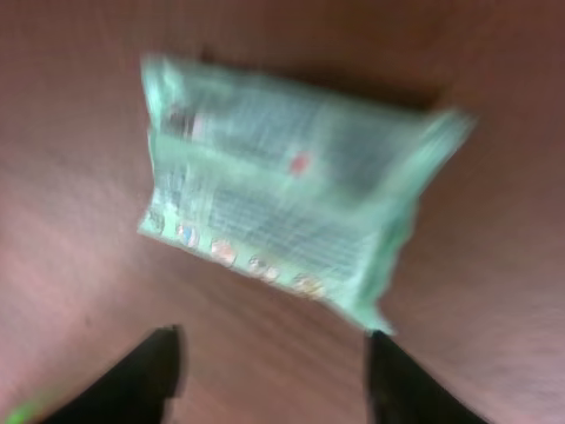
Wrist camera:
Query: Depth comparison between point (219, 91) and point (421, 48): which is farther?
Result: point (219, 91)
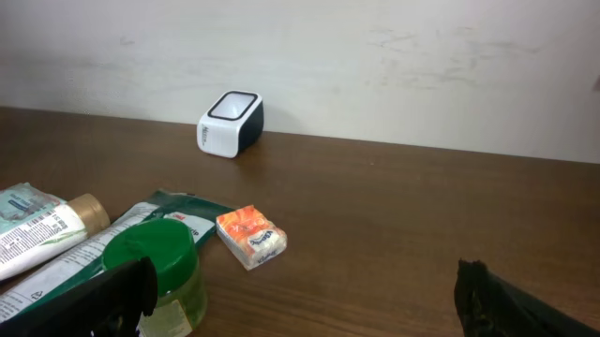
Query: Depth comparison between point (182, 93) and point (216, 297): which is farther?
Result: point (182, 93)
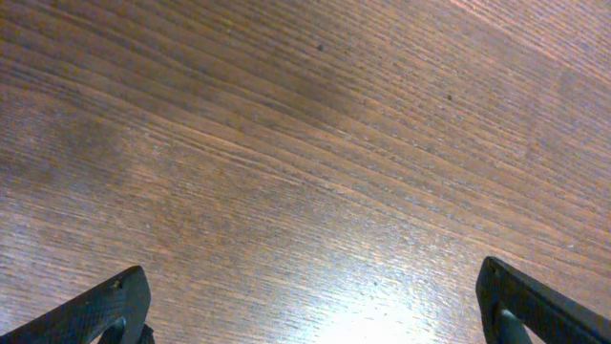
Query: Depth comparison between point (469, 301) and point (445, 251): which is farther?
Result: point (445, 251)
